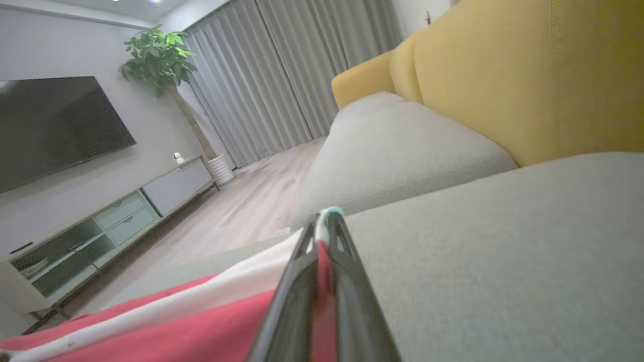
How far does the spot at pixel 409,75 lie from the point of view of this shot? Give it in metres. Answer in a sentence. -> It's roughly 1.5m from the lens.
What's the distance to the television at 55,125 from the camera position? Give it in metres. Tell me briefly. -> 1.9m, roughly.
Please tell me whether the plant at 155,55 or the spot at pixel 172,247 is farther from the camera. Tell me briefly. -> The plant at 155,55, I'd say.
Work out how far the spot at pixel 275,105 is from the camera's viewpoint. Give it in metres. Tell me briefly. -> Depth: 3.7m.
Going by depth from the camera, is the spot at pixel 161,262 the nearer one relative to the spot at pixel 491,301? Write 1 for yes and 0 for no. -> 0
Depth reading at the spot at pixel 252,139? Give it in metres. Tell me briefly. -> Looks like 3.9m.
